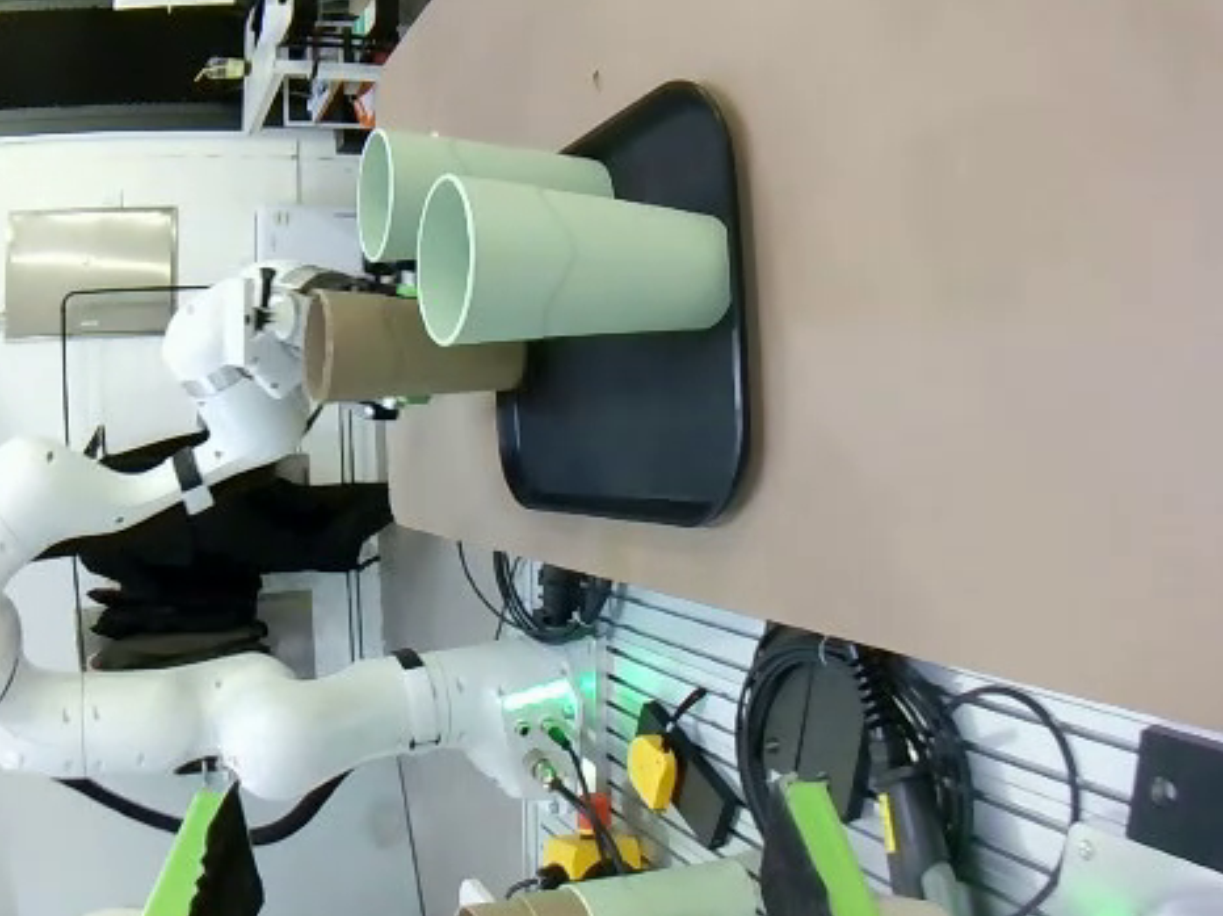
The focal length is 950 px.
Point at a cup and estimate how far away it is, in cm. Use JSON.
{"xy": [518, 263], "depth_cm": 43.9}
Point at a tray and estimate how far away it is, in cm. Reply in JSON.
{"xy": [623, 423], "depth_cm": 62.6}
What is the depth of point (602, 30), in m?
0.60
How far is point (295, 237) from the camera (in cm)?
406.5
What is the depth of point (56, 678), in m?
0.85
